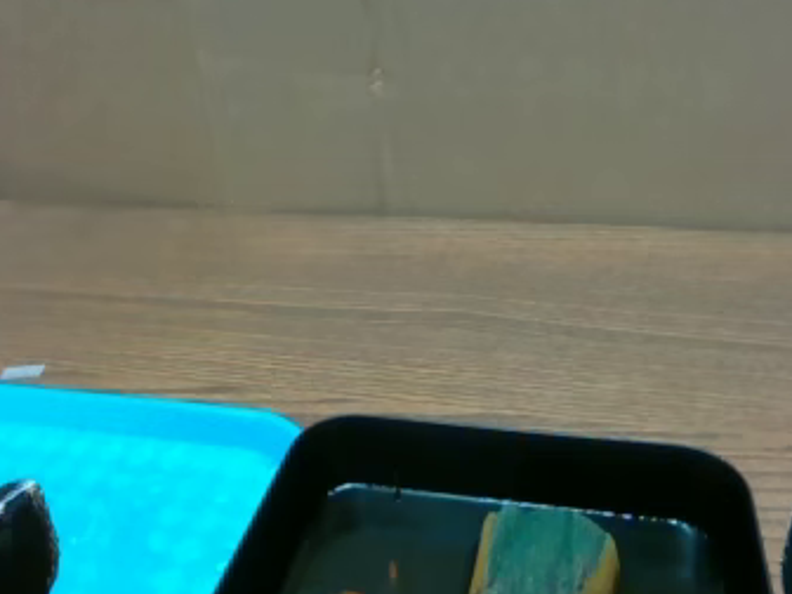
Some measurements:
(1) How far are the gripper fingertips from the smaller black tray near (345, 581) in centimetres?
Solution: 23.7 cm.
